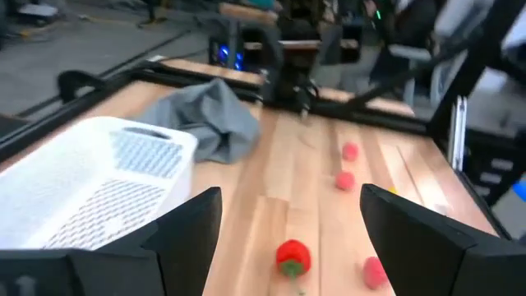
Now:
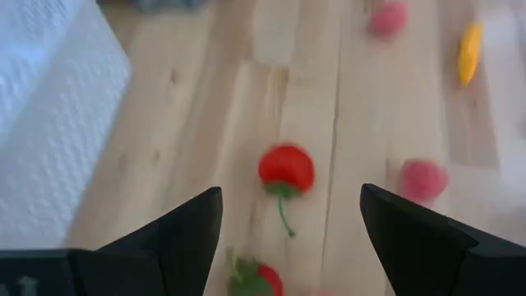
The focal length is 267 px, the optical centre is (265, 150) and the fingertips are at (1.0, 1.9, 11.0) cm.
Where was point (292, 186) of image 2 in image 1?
[298, 265]
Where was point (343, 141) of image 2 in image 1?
[326, 248]
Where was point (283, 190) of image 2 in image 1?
[293, 267]
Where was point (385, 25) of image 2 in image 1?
[344, 182]
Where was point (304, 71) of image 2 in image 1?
[298, 204]
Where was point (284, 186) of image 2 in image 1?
[294, 265]
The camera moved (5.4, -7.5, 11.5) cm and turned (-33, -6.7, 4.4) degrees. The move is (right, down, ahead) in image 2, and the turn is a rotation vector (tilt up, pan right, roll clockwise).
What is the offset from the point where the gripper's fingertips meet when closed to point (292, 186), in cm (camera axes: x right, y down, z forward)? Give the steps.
Match in image 1: (298, 265)
Lens distortion: small
Without the rotation = (298, 265) rotated by (33, 6.7, -4.4) degrees = (330, 101)
Shift in y = 101 − 186 = -85 px
Pixels from centre = 101 − 150 = -49 px
Depth = (focal length × move down − pixels from centre × move ahead) ÷ shift = (267 × (-7.5) − (-49) × 11.5) ÷ (-85) = (-2002.5 − (-563.5)) ÷ (-85) = -1439 ÷ (-85) = 16.9 cm
Right of the camera = (x − centre x) × depth ÷ focal length = (292 − 265) × 16.9 ÷ 267 = 1.7 cm
Down from the camera = (y − centre y) × depth ÷ focal length = (186 − 150) × 16.9 ÷ 267 = 2.3 cm
Offset = (right, down, depth) − fingertips = (1.7, 2.3, 16.9) − (1.0, 1.9, 11.0) = (0.7, 0.4, 5.9) cm
Between the fingers? no
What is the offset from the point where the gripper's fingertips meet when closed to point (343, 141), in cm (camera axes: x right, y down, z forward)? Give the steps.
Match in image 1: (326, 248)
Lens distortion: small
Without the rotation = (326, 248) rotated by (33, 6.7, -4.4) degrees = (359, 83)
Shift in y = 83 − 141 = -58 px
Pixels from centre = 83 − 150 = -67 px
Depth = (focal length × move down − pixels from centre × move ahead) ÷ shift = (267 × (-7.5) − (-67) × 11.5) ÷ (-58) = (-2002.5 − (-770.5)) ÷ (-58) = -1232 ÷ (-58) = 21.2 cm
Right of the camera = (x − centre x) × depth ÷ focal length = (343 − 265) × 21.2 ÷ 267 = 6.2 cm
Down from the camera = (y − centre y) × depth ÷ focal length = (141 − 150) × 21.2 ÷ 267 = -0.7 cm
Offset = (right, down, depth) − fingertips = (6.2, -0.7, 21.2) − (1.0, 1.9, 11.0) = (5.2, -2.6, 10.2) cm
Between the fingers? no
